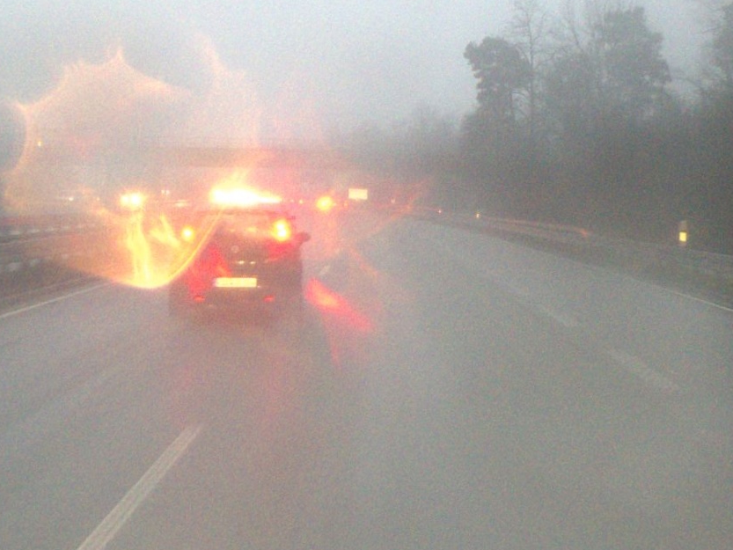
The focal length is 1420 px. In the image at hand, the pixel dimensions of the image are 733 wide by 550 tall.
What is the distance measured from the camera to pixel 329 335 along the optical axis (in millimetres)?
16413

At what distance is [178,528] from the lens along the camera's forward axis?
667 centimetres

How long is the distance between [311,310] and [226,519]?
31.4 feet

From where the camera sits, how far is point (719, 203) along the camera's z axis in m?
30.3

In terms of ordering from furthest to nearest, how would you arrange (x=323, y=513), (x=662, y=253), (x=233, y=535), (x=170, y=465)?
(x=662, y=253)
(x=170, y=465)
(x=323, y=513)
(x=233, y=535)

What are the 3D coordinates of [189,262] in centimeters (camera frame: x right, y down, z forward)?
(-202, -14, 1632)

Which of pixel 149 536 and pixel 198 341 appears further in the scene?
pixel 198 341

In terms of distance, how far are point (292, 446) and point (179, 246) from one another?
7514 mm

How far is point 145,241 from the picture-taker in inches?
638

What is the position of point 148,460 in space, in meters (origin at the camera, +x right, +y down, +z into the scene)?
(-1.27, 1.03, 8.41)

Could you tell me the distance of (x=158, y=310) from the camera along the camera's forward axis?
16.2m

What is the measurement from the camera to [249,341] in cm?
1634

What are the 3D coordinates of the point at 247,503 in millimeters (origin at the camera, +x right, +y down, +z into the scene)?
(-585, 1075, 7127)

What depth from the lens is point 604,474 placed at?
8.11 meters

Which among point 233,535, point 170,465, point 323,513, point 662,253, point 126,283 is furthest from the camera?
point 662,253

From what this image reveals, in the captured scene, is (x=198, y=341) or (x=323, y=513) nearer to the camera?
(x=323, y=513)

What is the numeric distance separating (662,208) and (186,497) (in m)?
24.3

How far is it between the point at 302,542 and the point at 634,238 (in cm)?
2490

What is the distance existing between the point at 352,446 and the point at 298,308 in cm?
775

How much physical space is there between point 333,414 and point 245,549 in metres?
3.55

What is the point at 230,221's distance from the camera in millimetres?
16433

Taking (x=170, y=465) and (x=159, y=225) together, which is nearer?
(x=170, y=465)

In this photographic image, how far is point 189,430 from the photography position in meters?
9.52
